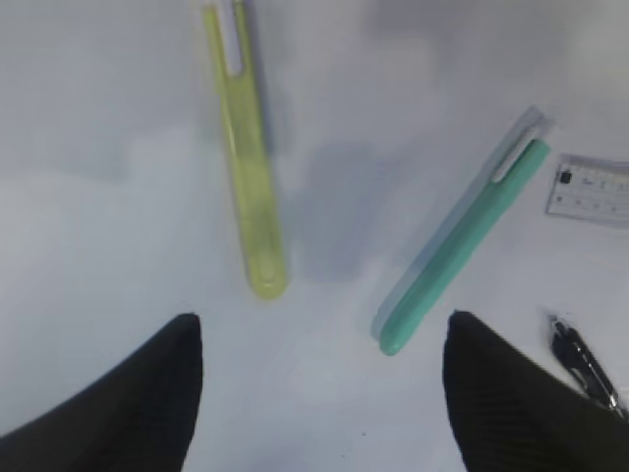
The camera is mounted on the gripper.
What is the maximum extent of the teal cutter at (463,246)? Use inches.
4.6 inches
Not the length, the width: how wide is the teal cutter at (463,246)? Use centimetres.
1.3 centimetres
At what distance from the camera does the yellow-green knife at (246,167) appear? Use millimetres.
192 millimetres
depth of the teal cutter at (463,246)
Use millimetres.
218 millimetres
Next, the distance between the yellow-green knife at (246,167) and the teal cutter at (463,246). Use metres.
0.103 metres
